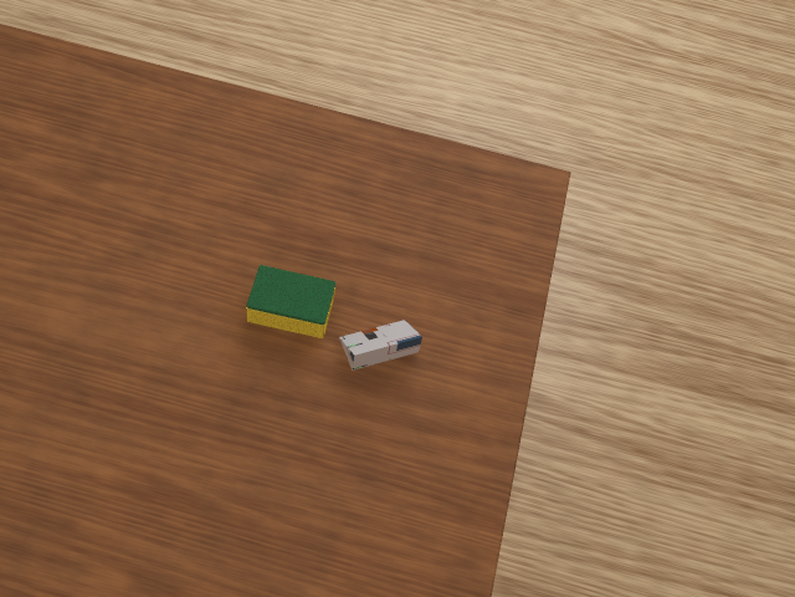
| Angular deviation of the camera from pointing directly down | 34° |
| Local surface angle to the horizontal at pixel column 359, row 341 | 37° |
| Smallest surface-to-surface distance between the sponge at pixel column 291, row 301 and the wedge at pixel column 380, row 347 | 1.8cm |
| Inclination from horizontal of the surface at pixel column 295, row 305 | 0° |
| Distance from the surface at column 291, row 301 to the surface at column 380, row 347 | 11.9cm |
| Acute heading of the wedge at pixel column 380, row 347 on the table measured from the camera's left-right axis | 21° |
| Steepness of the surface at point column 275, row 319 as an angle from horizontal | 89° |
